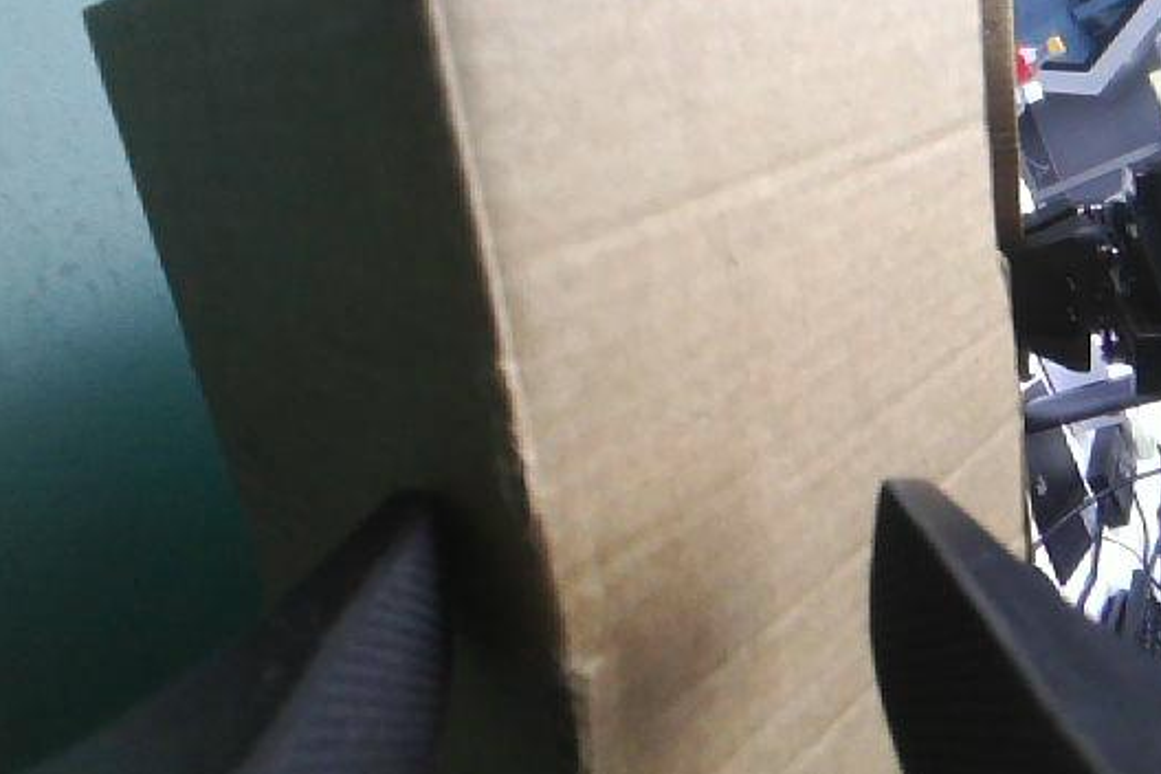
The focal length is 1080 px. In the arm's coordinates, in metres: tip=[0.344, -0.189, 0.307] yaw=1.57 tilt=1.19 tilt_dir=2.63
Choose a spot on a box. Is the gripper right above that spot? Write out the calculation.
Box: pixel (577, 212)
Where the gripper would land: (662, 565)
Error right in the image ~ -0.029 m
Error up in the image ~ 0.026 m
Image right, in the arm's axes = (cos(yaw), sin(yaw)) = (cos(1.57), sin(1.57)) = (0.001, 1.000)
Image up, in the arm's axes = (-sin(yaw), cos(yaw)) = (-1.000, 0.001)
Move = error right * image right + error up * image up = -0.029 * (0.001, 1.000) + 0.026 * (-1.000, 0.001) = (-0.026, -0.029) m
New position = tip + move = (0.344, -0.189) + (-0.026, -0.029) = (0.318, -0.218) m
Distance to move = sqrt((-0.026)**2 + (-0.029)**2) = 0.039 m
Lined up (within 0.02 m)? 0.039 >= 0.02, so no
